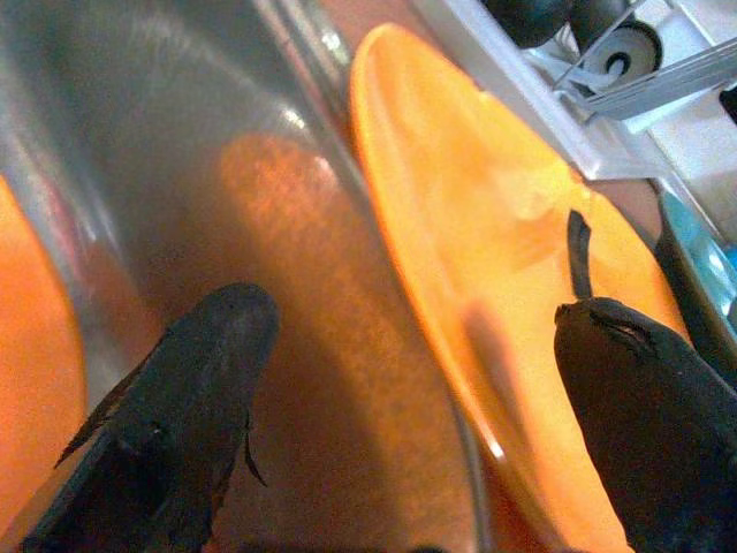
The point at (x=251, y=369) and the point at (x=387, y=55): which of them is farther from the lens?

The more distant is the point at (x=387, y=55).

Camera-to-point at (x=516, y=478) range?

That's 9.8 centimetres.

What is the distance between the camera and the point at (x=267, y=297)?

It's roughly 9.8 centimetres from the lens.

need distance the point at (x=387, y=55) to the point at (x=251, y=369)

The distance is about 12.2 centimetres.

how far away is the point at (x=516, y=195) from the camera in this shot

Approximately 19.6 centimetres.

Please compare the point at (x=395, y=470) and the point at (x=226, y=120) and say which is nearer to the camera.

The point at (x=395, y=470) is in front.

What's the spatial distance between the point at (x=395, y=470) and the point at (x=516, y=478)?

Looks like 3.3 centimetres.

